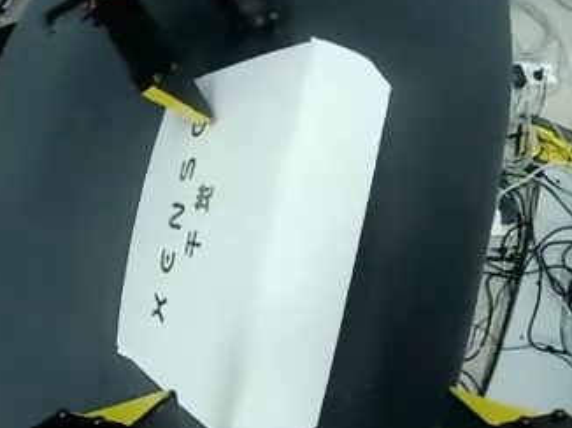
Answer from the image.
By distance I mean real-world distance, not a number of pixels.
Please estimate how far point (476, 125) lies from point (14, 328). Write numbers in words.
Fifty-one centimetres.
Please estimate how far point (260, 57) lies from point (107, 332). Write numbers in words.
Twenty-six centimetres.
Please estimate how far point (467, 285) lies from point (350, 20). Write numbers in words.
Twenty-three centimetres.
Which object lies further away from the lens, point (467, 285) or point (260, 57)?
Point (467, 285).
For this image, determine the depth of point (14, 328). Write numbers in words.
Thirty-four centimetres.
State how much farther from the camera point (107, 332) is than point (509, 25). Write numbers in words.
Five centimetres.
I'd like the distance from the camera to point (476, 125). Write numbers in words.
Twenty-three centimetres.
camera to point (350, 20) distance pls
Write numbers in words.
Twenty-eight centimetres.
